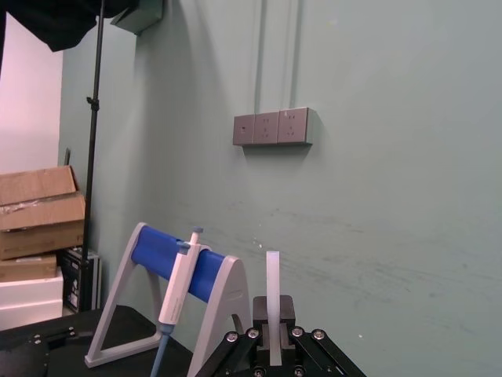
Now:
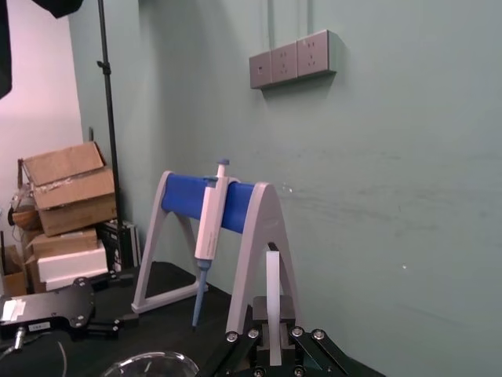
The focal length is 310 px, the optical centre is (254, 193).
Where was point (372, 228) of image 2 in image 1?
[333, 294]
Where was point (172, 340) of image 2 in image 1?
out of view
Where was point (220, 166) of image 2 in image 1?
[194, 233]
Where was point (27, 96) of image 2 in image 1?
[6, 110]
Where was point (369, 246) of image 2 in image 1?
[329, 311]
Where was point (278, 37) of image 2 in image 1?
[263, 103]
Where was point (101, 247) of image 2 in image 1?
[59, 275]
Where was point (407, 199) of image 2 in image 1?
[366, 272]
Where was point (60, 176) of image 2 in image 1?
[27, 197]
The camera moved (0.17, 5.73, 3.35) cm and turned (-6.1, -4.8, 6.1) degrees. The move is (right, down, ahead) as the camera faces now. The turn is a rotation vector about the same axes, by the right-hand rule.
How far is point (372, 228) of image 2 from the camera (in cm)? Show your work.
Match in image 1: (333, 294)
Lens distortion: small
Corrected for the turn = (333, 294) rotated by (6.1, 4.8, -6.1) degrees = (367, 251)
Shift in y = 251 - 228 = 23 px
Pixels from centre = 251 - 193 = 58 px
Depth = (focal length * move down - pixels from centre * move ahead) / shift = (310 * 5.73 - 58 * 3.35) / 23 = (1776.3 - 194.3) / 23 = 1582 / 23 = 68.8 cm
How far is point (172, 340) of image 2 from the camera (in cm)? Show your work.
Match in image 1: out of view, so can't triangulate
Depth ~ 51.6 cm
